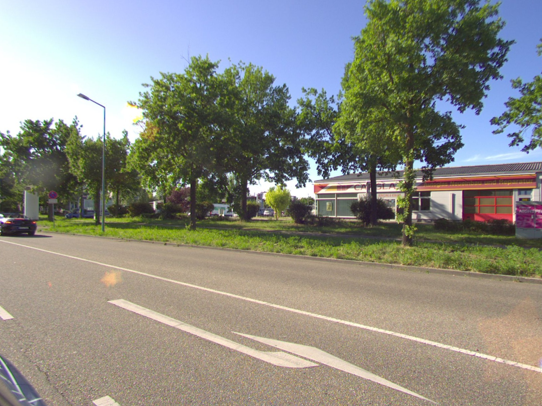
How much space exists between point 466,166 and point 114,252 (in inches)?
1345

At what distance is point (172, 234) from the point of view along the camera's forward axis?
62.9 ft

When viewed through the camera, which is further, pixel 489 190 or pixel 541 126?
pixel 489 190

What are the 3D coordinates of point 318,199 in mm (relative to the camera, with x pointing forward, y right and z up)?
(36892, 5239, 319)

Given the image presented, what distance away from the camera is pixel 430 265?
9.39m

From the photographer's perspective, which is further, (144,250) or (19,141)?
(19,141)

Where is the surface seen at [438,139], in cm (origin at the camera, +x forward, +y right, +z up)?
(1945, 969, 355)

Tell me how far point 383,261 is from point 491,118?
12.0 meters

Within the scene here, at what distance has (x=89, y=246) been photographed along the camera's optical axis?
52.4 feet

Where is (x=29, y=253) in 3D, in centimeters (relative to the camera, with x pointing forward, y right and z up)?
(1276, -897, -182)

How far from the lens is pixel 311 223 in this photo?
25.3m

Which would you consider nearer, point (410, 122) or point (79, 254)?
point (410, 122)

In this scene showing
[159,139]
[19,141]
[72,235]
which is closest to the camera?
[159,139]

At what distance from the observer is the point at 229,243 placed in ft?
49.9

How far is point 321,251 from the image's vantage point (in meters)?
12.0

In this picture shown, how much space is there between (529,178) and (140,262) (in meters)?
27.8

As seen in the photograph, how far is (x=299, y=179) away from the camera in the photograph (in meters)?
29.9

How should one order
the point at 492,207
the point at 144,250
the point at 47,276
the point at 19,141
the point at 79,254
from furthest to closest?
the point at 19,141
the point at 492,207
the point at 144,250
the point at 79,254
the point at 47,276

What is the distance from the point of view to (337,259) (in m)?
11.1

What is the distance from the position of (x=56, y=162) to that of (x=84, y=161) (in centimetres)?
828

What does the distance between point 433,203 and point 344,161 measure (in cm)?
1404

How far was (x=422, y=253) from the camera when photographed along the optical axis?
33.0ft

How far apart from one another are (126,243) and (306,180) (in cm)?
1664
